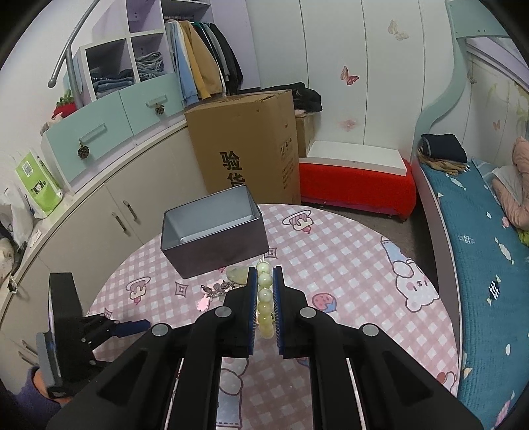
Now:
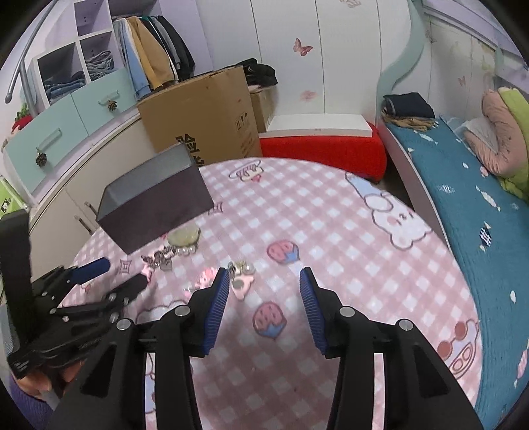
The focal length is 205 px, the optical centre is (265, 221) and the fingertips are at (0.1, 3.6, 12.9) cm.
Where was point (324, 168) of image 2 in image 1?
[364, 228]
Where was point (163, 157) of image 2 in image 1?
[224, 195]
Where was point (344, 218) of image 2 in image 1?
[374, 280]
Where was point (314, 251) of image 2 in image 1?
[347, 305]
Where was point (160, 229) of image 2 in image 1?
[218, 263]
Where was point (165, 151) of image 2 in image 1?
[228, 190]
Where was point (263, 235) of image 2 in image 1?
[309, 285]
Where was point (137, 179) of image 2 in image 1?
[199, 213]
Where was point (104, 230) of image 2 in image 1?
[165, 254]
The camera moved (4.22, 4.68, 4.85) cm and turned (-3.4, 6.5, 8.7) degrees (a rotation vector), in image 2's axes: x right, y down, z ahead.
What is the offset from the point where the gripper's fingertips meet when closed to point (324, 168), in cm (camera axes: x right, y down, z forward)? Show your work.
Match in image 1: (364, 228)
Lens distortion: too large to triangulate
Depth by eye ~ 27.5 cm
Right of the camera ~ 8.3 cm
Down from the camera ~ -7.6 cm
Offset = (right, down, depth) - fingertips = (8.3, -7.6, 27.5) - (0.1, 3.6, 12.9) = (8.2, -11.2, 14.6) cm
Between the fingers? no
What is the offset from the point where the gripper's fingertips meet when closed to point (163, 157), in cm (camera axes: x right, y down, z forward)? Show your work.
Match in image 1: (224, 195)
Lens distortion: too large to triangulate
Depth by eye ~ 26.9 cm
Right of the camera ~ -15.4 cm
Down from the camera ~ -9.6 cm
Offset = (right, down, depth) - fingertips = (-15.4, -9.6, 26.9) - (0.1, 3.6, 12.9) = (-15.5, -13.2, 14.0) cm
Between the fingers? no
